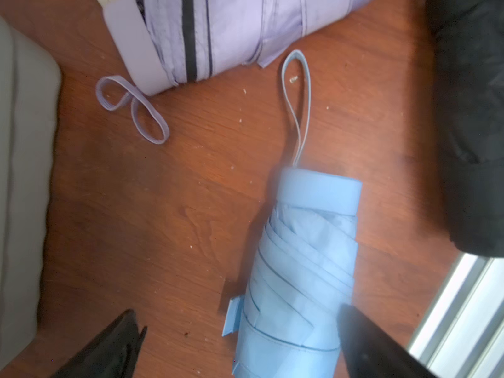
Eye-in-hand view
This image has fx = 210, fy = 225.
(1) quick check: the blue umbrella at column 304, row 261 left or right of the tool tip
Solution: It's right for the blue umbrella at column 304, row 261.
